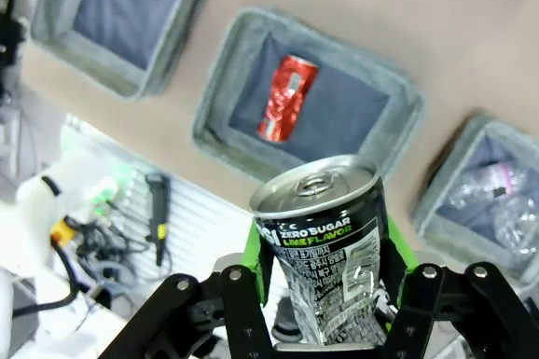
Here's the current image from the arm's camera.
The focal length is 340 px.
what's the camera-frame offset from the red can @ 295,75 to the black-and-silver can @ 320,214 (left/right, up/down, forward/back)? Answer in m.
0.007 m to the right, then 0.118 m down, then 0.366 m back
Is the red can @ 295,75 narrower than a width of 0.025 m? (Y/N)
N
